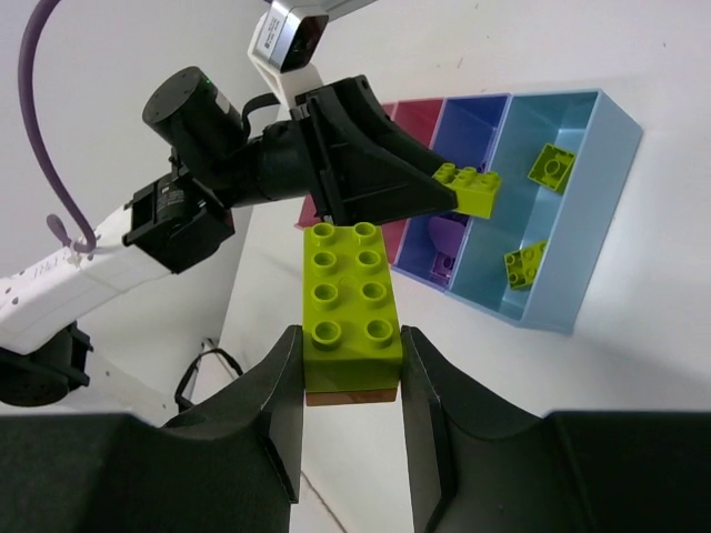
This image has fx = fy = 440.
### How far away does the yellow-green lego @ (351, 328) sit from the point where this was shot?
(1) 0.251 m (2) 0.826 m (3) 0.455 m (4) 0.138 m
4

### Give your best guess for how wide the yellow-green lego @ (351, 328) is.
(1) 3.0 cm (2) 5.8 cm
1

